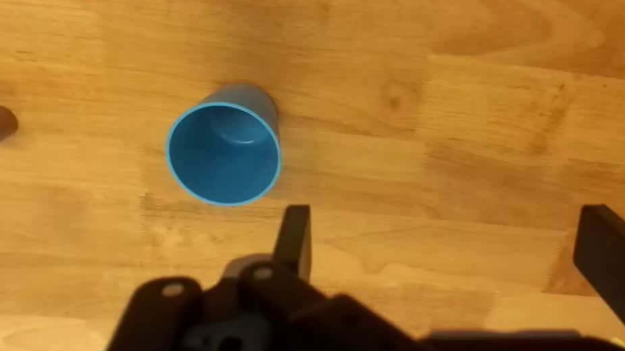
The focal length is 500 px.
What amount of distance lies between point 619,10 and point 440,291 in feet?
0.99

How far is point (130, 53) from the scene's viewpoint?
0.40m

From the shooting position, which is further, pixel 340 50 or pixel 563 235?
pixel 563 235

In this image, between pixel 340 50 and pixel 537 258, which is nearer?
pixel 340 50

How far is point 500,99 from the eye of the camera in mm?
405

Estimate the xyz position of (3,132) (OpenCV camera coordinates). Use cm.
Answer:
(-23.9, -3.4, 41.2)

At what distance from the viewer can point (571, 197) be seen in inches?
17.54

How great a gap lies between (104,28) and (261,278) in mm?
340

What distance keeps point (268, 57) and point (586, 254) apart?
0.30 metres

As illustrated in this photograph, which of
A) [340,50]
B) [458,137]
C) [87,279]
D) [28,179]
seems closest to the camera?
[340,50]

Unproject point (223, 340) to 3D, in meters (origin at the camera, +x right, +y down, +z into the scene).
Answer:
(-0.020, 0.037, 0.113)

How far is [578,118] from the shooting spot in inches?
16.14

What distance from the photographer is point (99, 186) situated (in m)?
0.45

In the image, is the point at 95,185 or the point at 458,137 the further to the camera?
the point at 95,185

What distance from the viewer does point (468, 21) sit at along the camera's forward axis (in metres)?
0.38

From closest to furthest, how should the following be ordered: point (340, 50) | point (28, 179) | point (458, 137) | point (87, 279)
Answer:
point (340, 50) < point (458, 137) < point (28, 179) < point (87, 279)

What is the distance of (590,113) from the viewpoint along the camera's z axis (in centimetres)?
40.8

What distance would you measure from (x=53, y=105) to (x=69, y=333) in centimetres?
24.9

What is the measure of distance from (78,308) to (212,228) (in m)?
0.17

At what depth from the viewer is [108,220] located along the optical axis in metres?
0.47

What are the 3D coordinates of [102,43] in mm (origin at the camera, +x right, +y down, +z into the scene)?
(-159, -101, 395)

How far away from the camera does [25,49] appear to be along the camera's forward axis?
15.72 inches

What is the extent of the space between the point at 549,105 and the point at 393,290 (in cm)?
23.3
